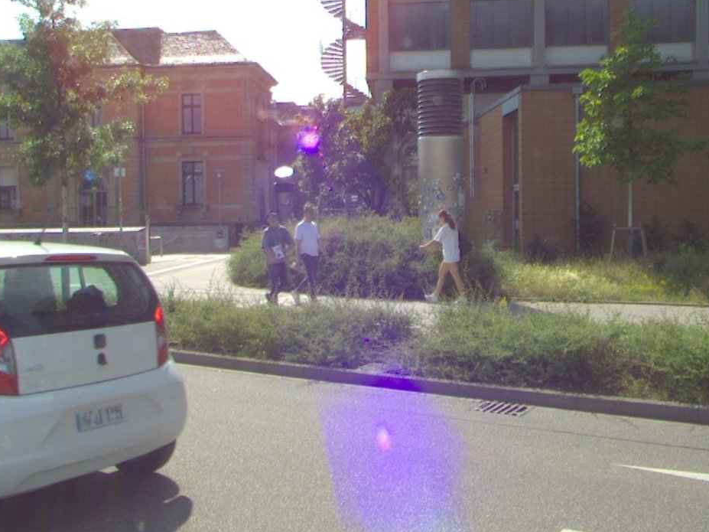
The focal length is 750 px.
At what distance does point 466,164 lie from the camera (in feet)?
49.3

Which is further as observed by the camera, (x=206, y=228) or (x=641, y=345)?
(x=206, y=228)

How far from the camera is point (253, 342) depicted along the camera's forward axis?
908cm

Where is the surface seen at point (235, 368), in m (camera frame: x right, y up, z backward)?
(-1.40, -1.16, -8.86)

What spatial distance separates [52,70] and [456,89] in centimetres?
747

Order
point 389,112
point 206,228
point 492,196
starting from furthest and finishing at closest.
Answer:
point 206,228, point 389,112, point 492,196

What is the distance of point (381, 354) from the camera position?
858 cm

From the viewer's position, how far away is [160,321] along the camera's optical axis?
459 cm

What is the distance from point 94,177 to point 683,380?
9.26 metres

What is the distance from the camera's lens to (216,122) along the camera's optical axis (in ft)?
151

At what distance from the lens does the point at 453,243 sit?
13.3 meters

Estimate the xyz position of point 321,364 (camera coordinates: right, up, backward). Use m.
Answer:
(-0.37, -1.06, -8.45)

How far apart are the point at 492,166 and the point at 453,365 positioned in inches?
735

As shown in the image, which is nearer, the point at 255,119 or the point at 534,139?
the point at 534,139

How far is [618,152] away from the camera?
54.9 ft

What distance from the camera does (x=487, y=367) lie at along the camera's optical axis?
7.65 m

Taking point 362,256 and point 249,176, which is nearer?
point 362,256

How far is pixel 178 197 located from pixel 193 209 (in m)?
1.19

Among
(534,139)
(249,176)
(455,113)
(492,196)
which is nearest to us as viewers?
(455,113)

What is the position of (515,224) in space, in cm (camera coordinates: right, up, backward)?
(510, 126, -2384)

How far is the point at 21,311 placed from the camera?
3754 mm

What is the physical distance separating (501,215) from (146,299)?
20.5 meters

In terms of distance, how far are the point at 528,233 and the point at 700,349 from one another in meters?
15.0
